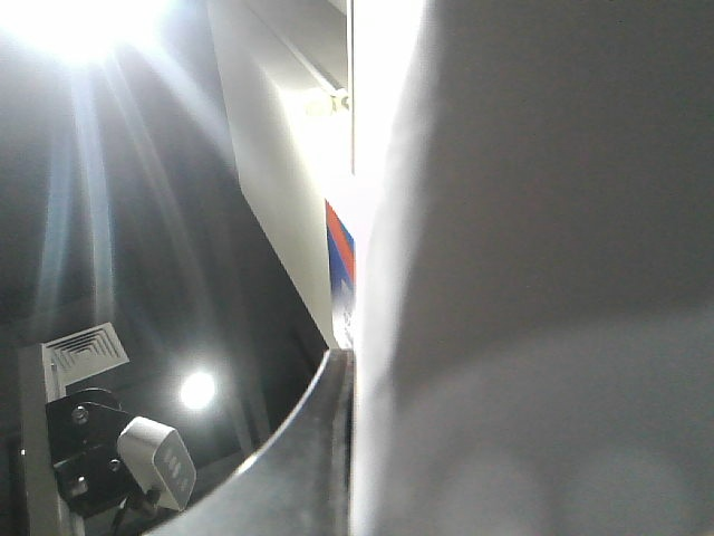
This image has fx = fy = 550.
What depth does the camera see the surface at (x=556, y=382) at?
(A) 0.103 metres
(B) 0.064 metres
(B) 0.064 metres
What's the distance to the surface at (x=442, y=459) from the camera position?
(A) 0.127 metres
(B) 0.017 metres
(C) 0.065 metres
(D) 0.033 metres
(C) 0.065 metres
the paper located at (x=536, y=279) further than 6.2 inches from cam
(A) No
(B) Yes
(A) No
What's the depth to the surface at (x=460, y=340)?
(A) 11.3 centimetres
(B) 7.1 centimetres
(B) 7.1 centimetres
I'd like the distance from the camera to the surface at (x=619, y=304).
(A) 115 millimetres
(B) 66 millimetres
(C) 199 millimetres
(B) 66 millimetres
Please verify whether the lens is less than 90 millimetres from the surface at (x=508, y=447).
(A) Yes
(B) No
(A) Yes
